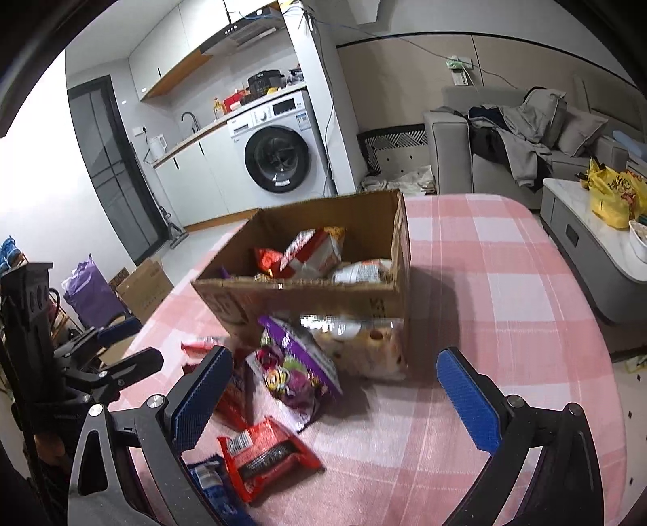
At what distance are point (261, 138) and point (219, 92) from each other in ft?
3.757

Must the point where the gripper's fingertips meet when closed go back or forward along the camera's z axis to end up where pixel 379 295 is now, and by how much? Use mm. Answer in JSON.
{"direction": "forward", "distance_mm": 44}

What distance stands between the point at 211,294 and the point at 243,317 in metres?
0.044

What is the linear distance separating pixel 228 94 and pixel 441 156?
2.225 meters

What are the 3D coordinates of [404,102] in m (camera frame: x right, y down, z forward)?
(0.618, -1.576, 1.739)

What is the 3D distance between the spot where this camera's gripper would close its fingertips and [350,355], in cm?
7.7

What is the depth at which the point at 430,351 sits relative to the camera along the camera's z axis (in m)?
0.246

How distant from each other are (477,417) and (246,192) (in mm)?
2404

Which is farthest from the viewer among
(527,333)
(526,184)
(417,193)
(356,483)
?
(417,193)

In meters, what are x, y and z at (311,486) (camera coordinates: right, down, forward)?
(-0.021, 0.182, 0.163)

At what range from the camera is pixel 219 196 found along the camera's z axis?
2223mm

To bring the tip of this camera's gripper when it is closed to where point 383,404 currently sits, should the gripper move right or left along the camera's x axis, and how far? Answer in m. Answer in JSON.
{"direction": "right", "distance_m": 0.046}

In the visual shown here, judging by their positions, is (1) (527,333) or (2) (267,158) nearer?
(1) (527,333)

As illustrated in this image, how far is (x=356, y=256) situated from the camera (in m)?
0.380

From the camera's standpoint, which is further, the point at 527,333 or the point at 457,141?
the point at 457,141

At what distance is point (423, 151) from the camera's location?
1.976 meters

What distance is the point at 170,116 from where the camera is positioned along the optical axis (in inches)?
80.18

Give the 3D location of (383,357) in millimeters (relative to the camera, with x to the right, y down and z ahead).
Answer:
(38, 60, 186)

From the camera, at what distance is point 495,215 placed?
412mm

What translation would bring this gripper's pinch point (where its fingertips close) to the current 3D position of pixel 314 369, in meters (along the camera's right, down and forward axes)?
(-0.018, 0.036, 0.064)

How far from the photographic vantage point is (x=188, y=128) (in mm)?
2183

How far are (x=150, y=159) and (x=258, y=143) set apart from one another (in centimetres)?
159.3

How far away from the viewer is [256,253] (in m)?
0.351

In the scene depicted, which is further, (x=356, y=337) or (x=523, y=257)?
(x=523, y=257)

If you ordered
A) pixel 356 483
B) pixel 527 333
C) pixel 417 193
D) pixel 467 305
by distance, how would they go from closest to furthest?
pixel 356 483
pixel 527 333
pixel 467 305
pixel 417 193

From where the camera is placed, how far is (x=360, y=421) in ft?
0.677

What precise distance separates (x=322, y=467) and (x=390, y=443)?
65mm
